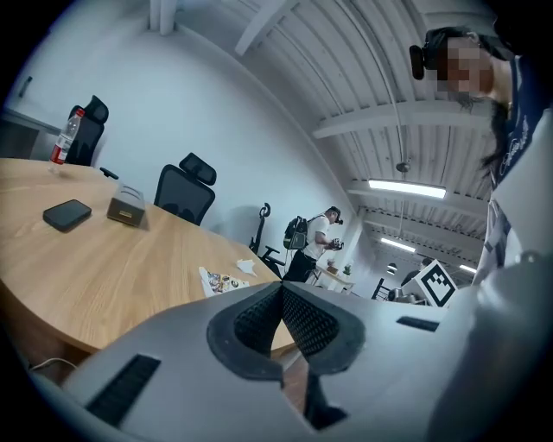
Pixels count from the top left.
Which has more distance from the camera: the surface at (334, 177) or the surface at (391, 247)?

the surface at (391, 247)

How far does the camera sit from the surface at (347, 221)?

about 3.81 m

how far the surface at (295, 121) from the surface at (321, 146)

about 0.74 m

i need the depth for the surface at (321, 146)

about 2.25 m

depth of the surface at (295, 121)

about 1.78 m

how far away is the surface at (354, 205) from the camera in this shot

about 3.74 m

